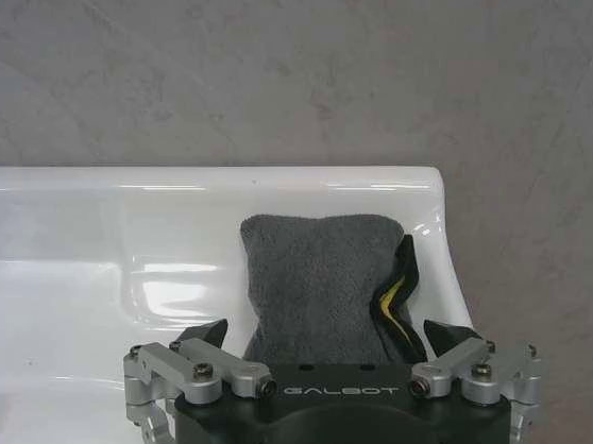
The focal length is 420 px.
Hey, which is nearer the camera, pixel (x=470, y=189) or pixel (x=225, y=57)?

Pixel (x=225, y=57)

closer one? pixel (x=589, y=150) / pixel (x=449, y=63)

Pixel (x=449, y=63)

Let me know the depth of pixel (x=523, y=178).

299 millimeters

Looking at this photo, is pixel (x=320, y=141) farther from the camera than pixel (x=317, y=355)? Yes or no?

Yes

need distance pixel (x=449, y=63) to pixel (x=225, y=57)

131 millimeters

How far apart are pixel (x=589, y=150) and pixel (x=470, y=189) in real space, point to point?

84 millimeters

